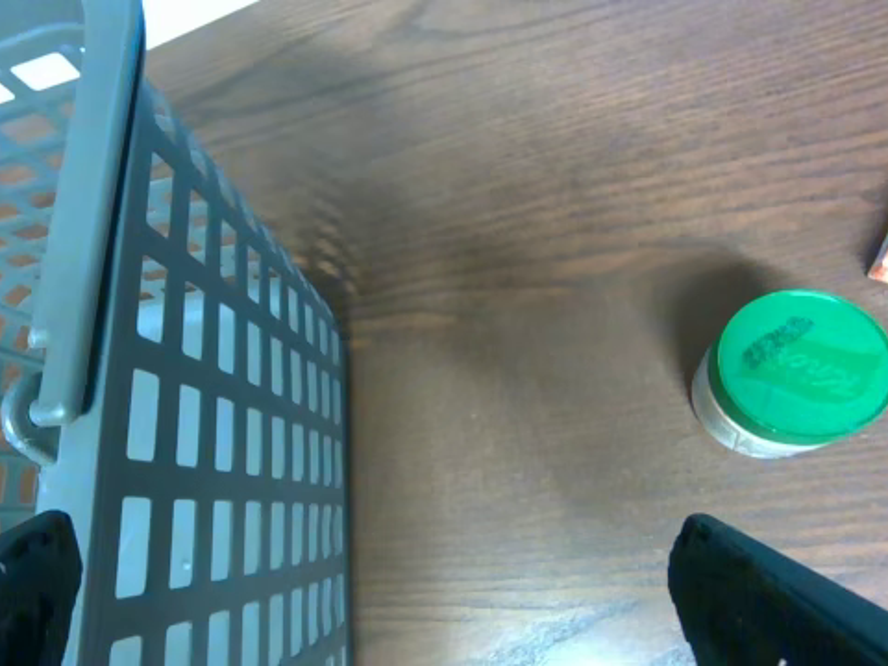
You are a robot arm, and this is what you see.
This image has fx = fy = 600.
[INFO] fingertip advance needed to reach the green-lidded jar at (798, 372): 146 mm.
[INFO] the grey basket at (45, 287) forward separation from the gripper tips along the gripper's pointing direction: 54 mm.
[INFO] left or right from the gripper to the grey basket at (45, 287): Left.
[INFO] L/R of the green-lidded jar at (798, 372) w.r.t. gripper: Right.
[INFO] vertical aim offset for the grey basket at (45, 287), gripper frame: 23 mm up.
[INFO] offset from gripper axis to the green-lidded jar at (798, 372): 177 mm right and 52 mm down.
